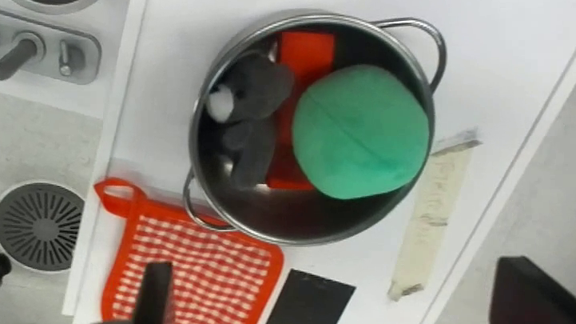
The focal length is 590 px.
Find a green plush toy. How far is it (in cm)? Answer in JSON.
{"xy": [361, 132], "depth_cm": 26.7}
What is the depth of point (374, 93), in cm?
27.3
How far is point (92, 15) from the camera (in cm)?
67.8
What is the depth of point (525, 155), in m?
0.35
